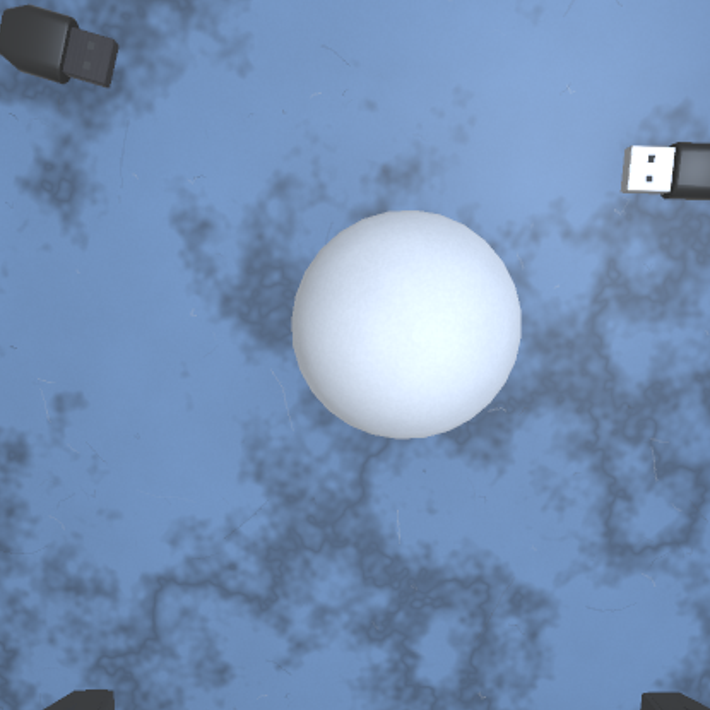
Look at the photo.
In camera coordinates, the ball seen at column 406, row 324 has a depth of 0.134 metres.
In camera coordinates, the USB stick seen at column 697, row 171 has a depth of 0.180 metres.
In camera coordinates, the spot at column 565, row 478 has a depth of 0.198 metres.
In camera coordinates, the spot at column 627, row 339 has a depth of 0.194 metres.
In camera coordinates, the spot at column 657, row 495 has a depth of 0.199 metres.
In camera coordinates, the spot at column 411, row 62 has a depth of 0.183 metres.
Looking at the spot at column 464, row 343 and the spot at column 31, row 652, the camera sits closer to the spot at column 464, row 343.
